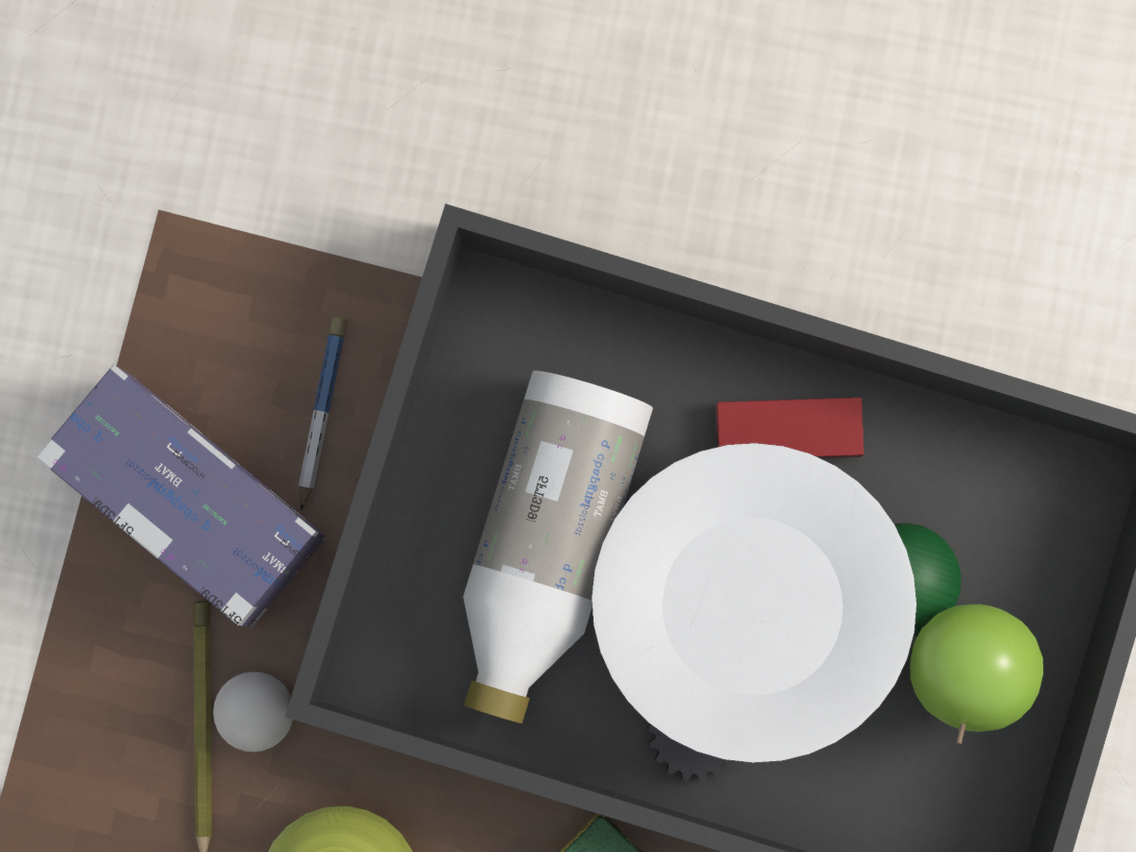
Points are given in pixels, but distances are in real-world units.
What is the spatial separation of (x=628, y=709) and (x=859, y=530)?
15.1 cm

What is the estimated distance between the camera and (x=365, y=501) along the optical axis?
1.482 meters

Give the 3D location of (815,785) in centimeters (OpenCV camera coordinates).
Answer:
(12.4, 18.1, 154.5)

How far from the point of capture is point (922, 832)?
1.543m

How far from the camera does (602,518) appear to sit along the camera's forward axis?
1.502 metres

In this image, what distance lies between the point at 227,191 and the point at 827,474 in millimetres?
340

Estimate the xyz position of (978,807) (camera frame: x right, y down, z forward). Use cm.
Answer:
(20.6, 19.2, 154.4)

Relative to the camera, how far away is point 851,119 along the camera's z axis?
1573 mm

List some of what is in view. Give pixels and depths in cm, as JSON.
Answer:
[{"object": "ball", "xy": [253, 711], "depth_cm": 151.0}, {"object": "plate", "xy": [754, 602], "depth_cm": 150.3}]

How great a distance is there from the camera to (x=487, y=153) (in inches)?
61.87

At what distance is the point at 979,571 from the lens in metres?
1.553

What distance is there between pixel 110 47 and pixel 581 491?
0.340 meters

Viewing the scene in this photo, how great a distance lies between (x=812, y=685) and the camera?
1491mm

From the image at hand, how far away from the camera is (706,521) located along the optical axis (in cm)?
151.1

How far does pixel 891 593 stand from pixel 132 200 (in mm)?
434
